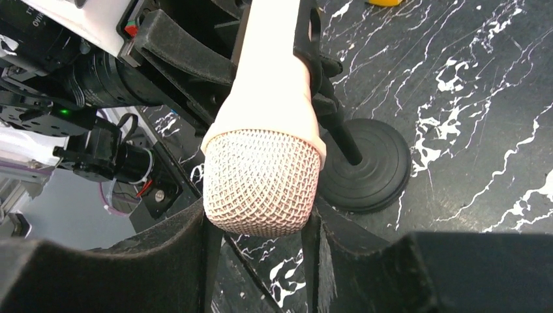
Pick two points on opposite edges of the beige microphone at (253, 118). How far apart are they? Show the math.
Real span ≈ 3.8 cm
Opposite edges: (216, 118), (316, 118)
Apparent span = 316 - 216 = 100 px
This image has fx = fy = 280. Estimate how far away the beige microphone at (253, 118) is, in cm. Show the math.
Depth = focal length · real span / apparent span = 280 · 3.8 / 100 = 10.6 cm
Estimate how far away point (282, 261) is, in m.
0.34
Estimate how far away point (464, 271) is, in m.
0.03
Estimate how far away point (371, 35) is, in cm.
37.7
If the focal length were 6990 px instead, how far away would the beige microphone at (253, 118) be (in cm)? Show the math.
Depth = focal length · real span / apparent span = 6990 · 3.8 / 100 = 265.6 cm
